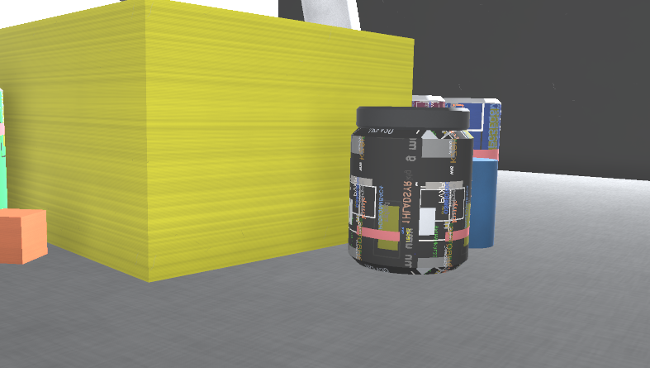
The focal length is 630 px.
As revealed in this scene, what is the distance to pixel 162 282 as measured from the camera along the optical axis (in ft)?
1.259

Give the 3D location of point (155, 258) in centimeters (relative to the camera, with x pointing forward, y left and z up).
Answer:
(38.5, 10.4, -4.6)

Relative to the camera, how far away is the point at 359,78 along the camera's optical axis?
1.649ft

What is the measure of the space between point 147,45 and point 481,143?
0.378 metres

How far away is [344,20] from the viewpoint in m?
0.790

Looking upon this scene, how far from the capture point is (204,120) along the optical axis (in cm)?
40.1

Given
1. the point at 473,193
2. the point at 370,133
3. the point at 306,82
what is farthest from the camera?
the point at 473,193

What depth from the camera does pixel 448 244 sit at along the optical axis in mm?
413

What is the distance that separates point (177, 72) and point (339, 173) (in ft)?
0.535

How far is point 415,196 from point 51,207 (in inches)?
10.92

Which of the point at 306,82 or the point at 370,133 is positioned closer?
the point at 370,133

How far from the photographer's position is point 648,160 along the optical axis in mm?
1071

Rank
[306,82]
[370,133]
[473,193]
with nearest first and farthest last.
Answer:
1. [370,133]
2. [306,82]
3. [473,193]

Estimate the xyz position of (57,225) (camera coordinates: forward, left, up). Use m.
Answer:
(0.473, 0.203, -0.031)

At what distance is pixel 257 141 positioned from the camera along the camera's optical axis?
17.06 inches

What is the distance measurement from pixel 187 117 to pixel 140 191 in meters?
0.054

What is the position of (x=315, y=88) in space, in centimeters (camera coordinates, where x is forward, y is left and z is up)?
(46.8, 0.7, 7.1)

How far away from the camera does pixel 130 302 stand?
343 mm

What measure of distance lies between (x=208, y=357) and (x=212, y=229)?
15.3 cm

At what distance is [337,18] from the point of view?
2.584 feet

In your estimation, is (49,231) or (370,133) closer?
(370,133)

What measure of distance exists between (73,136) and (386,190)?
0.223m
